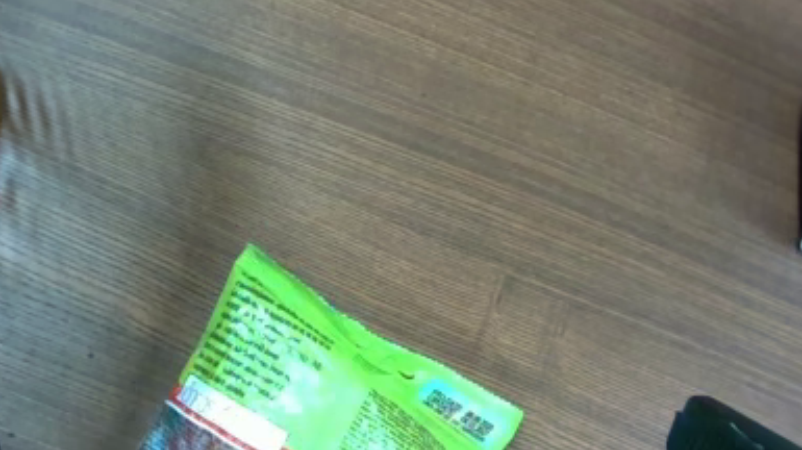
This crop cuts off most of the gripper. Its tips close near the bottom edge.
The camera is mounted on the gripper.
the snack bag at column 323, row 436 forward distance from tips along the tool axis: 0.13 metres.
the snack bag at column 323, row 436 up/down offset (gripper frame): Down by 0.13 metres.
